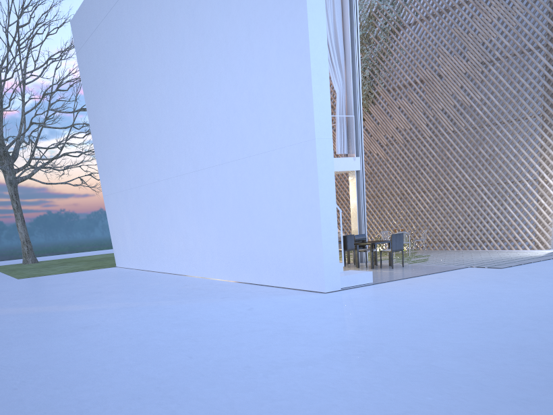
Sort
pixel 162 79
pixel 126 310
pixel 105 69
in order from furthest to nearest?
pixel 105 69
pixel 162 79
pixel 126 310

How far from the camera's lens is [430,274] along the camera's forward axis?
6272 mm

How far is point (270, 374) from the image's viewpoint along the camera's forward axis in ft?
9.25

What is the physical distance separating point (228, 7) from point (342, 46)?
78.4 inches

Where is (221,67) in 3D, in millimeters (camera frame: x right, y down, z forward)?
(-593, -1419, 7065)

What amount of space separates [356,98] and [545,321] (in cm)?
522

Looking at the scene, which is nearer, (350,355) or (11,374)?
(350,355)

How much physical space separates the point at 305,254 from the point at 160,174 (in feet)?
13.1

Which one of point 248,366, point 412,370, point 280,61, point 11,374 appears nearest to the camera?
point 412,370

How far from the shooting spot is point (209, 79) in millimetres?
7356

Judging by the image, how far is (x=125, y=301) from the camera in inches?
251

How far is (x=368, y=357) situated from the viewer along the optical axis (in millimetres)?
2969

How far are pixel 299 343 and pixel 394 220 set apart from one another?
22.3 feet

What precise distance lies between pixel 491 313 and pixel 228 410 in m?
2.35

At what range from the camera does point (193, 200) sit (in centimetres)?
815

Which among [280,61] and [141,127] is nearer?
[280,61]

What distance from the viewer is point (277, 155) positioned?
617cm

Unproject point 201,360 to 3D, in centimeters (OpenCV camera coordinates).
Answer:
(-45, 87, 325)

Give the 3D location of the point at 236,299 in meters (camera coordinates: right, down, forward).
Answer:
(-0.41, 0.89, 5.74)

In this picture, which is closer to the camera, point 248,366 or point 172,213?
point 248,366

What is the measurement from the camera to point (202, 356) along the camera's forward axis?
336 cm

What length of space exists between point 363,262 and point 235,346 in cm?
490

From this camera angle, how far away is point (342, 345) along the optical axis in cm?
331
